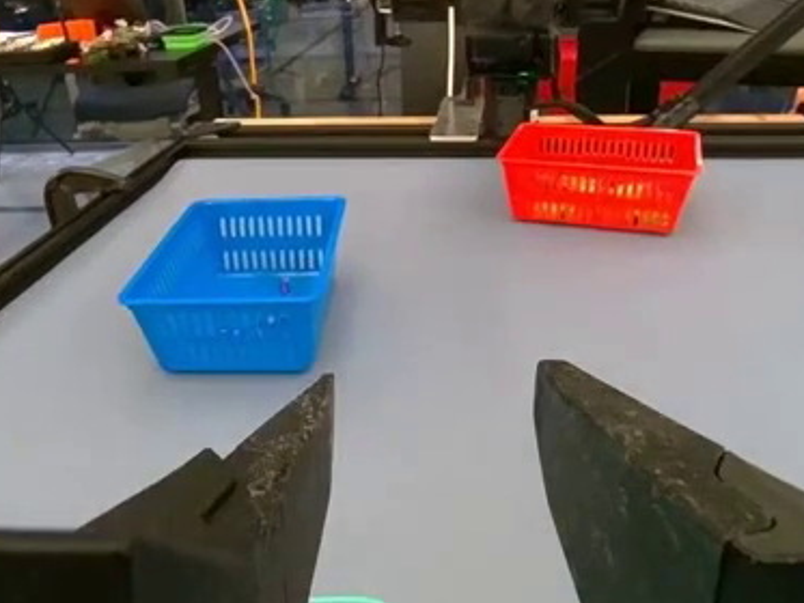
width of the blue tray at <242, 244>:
0.117 metres
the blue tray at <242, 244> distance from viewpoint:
0.511 metres
